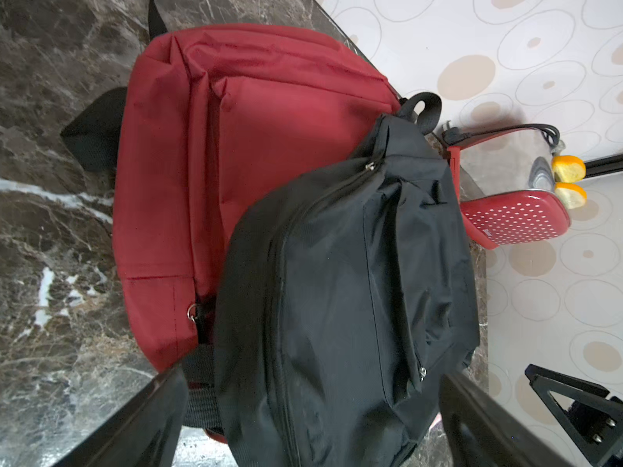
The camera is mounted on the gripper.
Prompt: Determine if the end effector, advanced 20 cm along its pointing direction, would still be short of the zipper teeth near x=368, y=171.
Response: no

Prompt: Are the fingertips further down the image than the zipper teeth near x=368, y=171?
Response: Yes.

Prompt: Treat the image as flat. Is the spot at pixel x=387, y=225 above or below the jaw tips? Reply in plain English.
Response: In the image, the spot at pixel x=387, y=225 is above the jaw tips.

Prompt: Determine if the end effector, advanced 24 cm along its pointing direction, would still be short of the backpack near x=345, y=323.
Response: no

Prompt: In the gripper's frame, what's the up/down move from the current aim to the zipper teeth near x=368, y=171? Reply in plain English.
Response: Relative to where the jaws point in the wrist view, the zipper teeth near x=368, y=171 is 3.1 cm up.

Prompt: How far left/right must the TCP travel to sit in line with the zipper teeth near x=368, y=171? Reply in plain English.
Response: Relative to the jaws, the side-to-side position of the zipper teeth near x=368, y=171 is 5.0 cm to the right.

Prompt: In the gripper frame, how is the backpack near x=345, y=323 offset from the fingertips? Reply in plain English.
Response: The hand-frame displacement from the fingertips to the backpack near x=345, y=323 is 3.1 cm to the right, 8.4 cm down and 11.1 cm forward.

